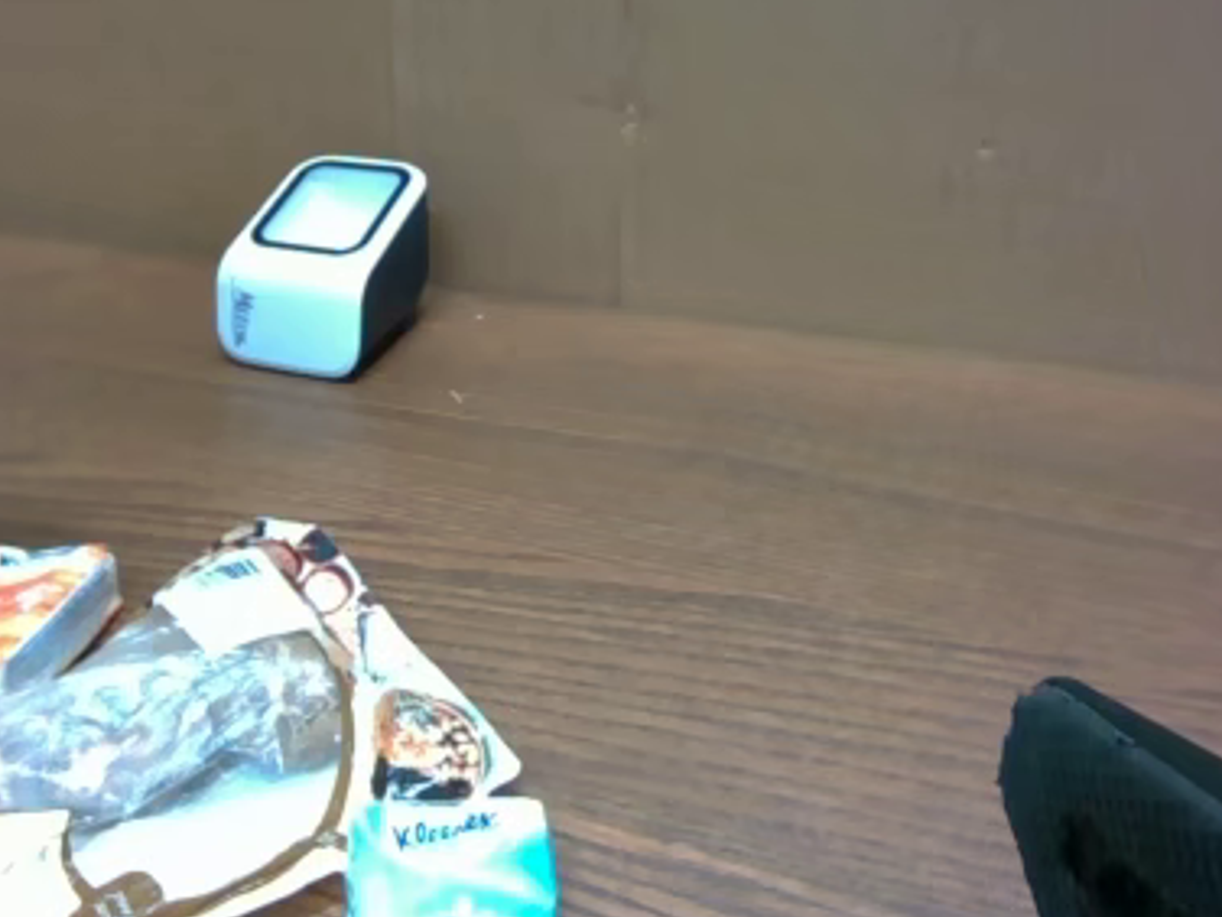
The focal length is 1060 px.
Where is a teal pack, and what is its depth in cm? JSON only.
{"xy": [446, 860], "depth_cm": 26.6}
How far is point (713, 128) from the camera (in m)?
0.60
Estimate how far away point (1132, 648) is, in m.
0.37
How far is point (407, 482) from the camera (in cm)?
48.0
